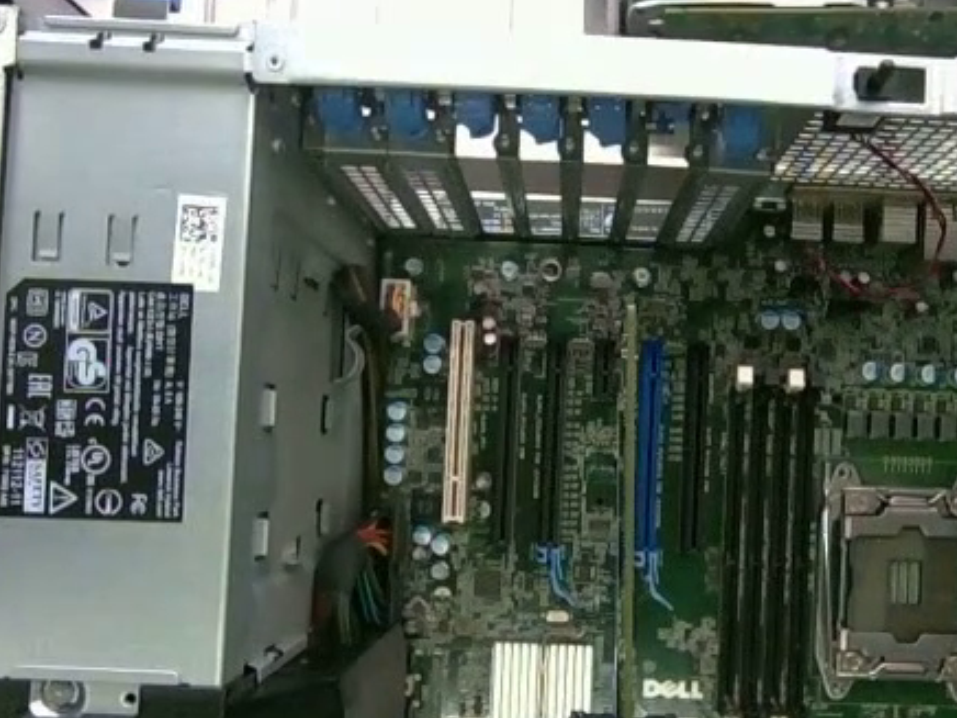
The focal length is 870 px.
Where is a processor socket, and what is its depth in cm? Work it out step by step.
Position in the image: (905, 613)
Endpoints: (905, 679), (912, 489)
Size in the image = √((912 − 905)² + (679 − 489)²) = 190 px
Real size ≈ 8.3 cm
Depth = focal length × real size / size in the image = 870 × 8.3 / 190 = 38.0 cm
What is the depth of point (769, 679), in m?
0.373
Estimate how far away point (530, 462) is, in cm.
37.7
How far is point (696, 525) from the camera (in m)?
0.376
